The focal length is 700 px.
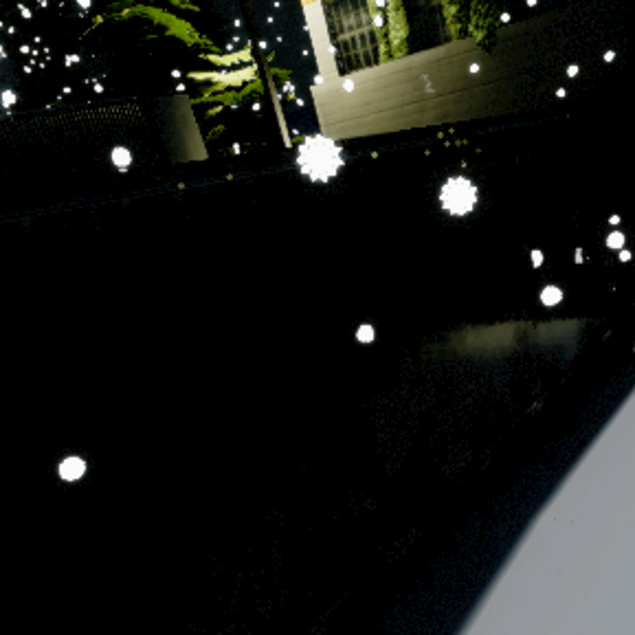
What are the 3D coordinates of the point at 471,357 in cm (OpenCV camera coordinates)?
(135, 36, 592)

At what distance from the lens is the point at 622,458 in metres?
7.57

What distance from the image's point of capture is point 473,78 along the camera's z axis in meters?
14.2

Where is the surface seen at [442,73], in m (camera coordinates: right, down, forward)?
(2.61, -4.70, 14.60)

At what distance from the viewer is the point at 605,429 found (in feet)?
27.8

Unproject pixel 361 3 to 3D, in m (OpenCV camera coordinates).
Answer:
(1.07, -6.27, 15.56)

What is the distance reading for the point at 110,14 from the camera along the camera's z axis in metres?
16.1

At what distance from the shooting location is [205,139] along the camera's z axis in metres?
16.4

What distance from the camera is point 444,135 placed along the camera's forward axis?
5838 mm

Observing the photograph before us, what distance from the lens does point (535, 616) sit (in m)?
5.35

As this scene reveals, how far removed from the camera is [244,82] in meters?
17.2

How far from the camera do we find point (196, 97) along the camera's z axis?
1638 centimetres
